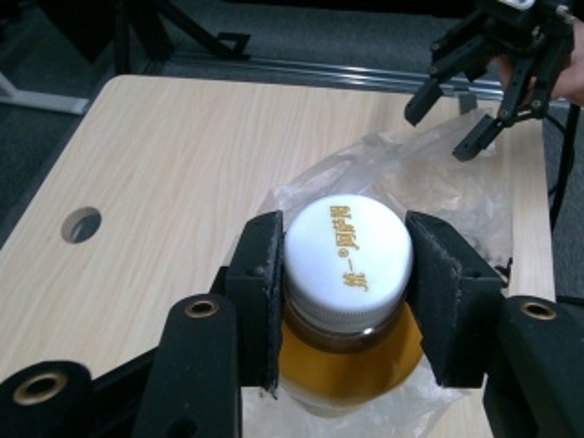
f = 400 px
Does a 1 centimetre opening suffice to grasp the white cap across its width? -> nope
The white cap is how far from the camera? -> 9.3 centimetres
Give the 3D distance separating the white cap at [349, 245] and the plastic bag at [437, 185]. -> 36.9 centimetres
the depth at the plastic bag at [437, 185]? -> 43.5 centimetres
